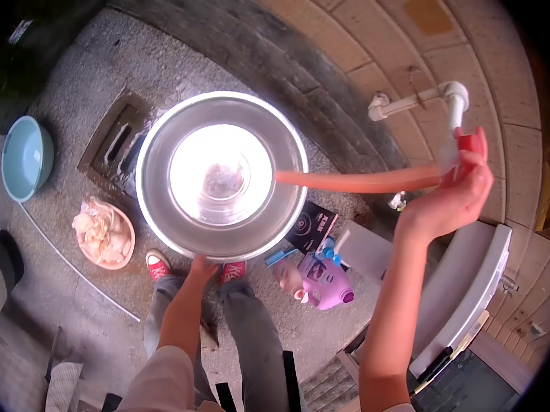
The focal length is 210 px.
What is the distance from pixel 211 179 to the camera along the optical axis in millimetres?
785

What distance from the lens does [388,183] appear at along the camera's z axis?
228 millimetres

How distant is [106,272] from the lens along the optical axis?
2.331 ft

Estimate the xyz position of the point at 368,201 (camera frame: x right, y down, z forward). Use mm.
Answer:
(479, -25, 1007)

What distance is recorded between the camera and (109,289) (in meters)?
0.712

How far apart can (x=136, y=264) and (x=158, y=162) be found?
0.479 m

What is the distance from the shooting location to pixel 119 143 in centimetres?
63.3

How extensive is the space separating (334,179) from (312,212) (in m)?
0.450

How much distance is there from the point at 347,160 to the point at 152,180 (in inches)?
28.25

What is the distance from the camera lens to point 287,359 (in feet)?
1.464

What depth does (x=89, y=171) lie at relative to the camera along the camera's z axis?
1.969 ft

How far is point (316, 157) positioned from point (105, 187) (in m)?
0.894

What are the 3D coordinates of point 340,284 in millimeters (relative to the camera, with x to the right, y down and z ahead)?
(256, 299, 743)

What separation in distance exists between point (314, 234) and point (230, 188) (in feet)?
1.198

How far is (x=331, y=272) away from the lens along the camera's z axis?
0.804 m

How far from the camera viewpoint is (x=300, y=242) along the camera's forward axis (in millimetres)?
773

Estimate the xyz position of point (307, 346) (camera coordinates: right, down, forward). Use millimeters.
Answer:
(235, 924, 1169)
